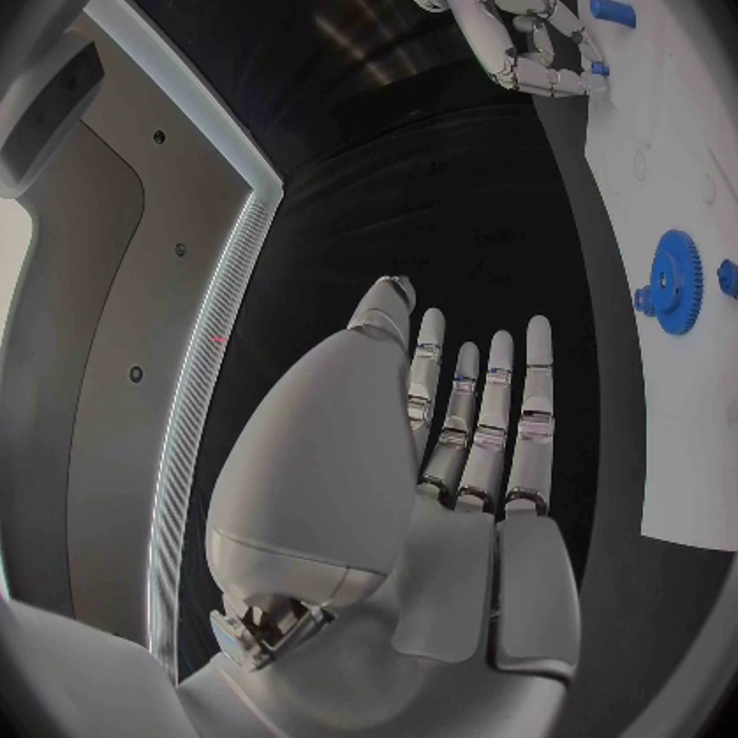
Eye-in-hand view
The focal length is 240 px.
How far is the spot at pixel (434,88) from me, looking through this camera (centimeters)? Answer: Roughly 77.0 cm from the viewpoint.
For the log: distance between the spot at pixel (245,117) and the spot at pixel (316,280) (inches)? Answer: Roughly 45.2 in.
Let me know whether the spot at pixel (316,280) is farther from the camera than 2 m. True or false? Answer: false
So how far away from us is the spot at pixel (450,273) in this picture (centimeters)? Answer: Depth: 65.1 cm.
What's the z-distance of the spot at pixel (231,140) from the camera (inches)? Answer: Estimated at 42.2 in.
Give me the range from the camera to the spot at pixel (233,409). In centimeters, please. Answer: About 107.1 cm.
